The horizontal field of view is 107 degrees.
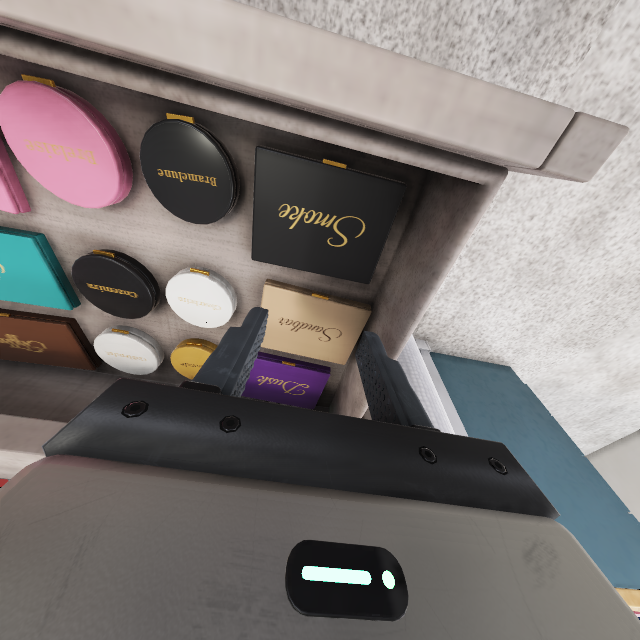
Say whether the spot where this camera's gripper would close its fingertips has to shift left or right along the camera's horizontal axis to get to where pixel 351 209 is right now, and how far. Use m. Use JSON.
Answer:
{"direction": "right", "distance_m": 0.027}

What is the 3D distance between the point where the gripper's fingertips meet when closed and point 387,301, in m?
0.08

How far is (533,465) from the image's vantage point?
0.77 meters

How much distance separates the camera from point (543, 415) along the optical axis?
3.160ft

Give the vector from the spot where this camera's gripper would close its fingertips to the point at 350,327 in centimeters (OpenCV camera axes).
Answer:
(3.5, -0.1, 8.5)

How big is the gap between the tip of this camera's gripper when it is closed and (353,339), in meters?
0.10

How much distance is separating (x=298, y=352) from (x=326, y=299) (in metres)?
0.07

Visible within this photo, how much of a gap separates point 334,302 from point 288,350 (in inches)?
3.16

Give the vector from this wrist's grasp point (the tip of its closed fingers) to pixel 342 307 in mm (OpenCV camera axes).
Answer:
(25, -20, 70)

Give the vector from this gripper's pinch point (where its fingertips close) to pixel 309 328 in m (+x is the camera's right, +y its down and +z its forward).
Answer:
(-0.007, 0.000, 0.087)

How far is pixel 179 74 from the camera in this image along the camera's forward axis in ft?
0.28

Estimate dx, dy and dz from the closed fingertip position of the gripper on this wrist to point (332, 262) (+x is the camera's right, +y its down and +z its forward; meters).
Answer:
(0.014, -0.057, 0.043)

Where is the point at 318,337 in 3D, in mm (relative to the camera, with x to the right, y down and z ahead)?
(-2, 18, 247)

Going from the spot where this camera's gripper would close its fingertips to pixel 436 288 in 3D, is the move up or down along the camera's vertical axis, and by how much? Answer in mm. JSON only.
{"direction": "up", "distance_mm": 27}

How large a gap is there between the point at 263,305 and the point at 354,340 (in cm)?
10.0

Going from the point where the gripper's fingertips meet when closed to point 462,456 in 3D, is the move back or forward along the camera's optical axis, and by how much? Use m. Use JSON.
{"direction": "back", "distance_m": 0.089}

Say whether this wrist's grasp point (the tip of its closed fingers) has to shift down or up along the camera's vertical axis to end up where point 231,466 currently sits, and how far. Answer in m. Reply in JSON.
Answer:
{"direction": "down", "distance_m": 0.021}

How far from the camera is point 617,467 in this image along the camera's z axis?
154.8 cm

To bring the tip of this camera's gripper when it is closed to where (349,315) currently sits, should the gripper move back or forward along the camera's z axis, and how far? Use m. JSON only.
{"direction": "forward", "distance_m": 0.076}

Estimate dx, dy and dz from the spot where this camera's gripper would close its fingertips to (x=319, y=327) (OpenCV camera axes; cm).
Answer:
(0.3, -0.1, 8.6)
